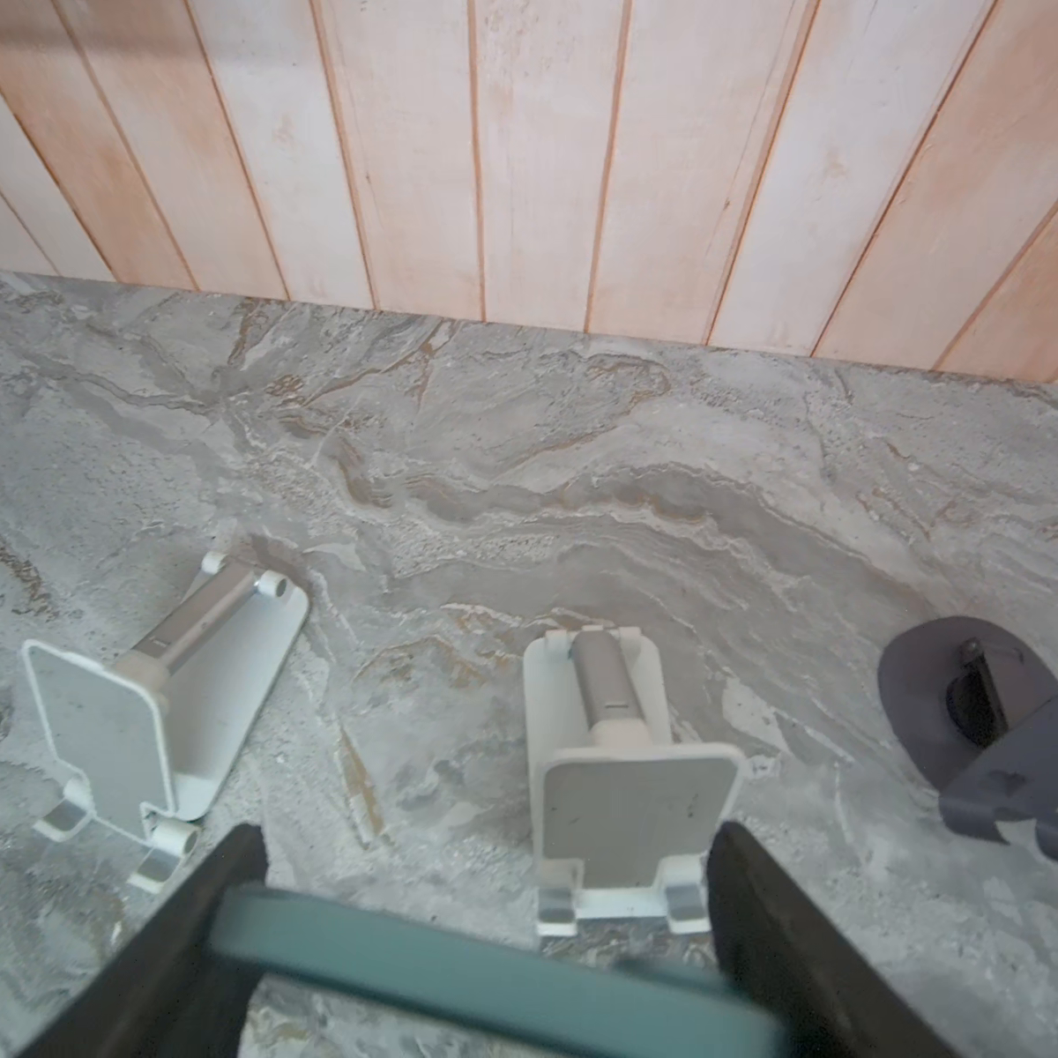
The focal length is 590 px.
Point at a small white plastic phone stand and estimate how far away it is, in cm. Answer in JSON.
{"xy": [146, 725], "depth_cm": 22.3}
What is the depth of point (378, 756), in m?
0.280
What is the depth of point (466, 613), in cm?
31.0
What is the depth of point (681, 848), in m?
0.215
